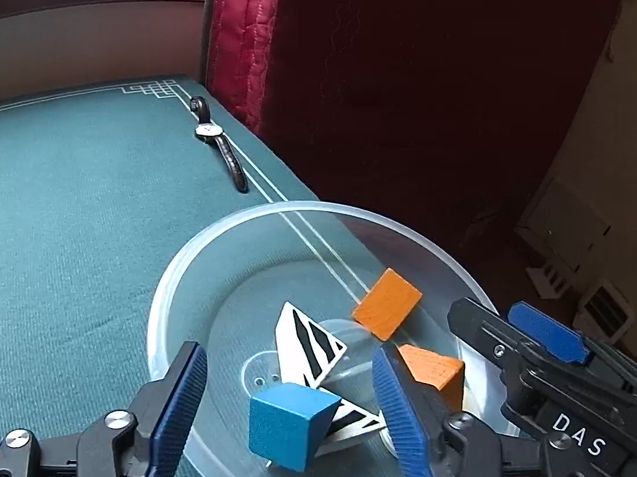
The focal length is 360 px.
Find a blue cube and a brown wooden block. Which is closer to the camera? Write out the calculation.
Blue cube: pixel (291, 417), depth ≈ 13.2 cm
Brown wooden block: pixel (391, 298), depth ≈ 23.3 cm
Comparison: 13.2 < 23.3
Answer: blue cube
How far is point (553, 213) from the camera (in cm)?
150.1
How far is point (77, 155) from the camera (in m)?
0.300
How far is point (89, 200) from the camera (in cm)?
26.1
